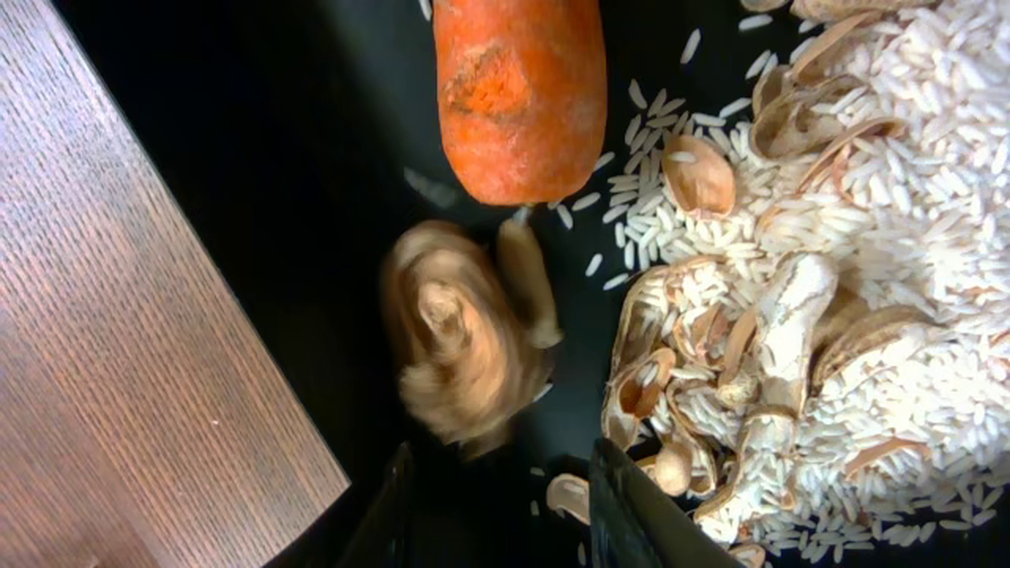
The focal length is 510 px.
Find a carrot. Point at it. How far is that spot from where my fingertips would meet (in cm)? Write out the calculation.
Where the fingertips would meet: at (500, 466), depth: about 9.5 cm
Carrot: at (516, 46), depth: about 8.6 cm
Ahead = object depth - fingertip depth = 8.6 - 9.5 = -0.9 cm
Right of the fingertips: about 0.3 cm
Down from the fingertips: about -7.4 cm
Distance = sqrt(ahead^2 + right^2 + down^2) = sqrt((-0.9)^2 + 0.3^2 + (-7.4)^2) = 7.5 cm
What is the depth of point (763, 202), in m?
0.11
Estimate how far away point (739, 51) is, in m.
0.11
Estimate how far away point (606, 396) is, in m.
0.13
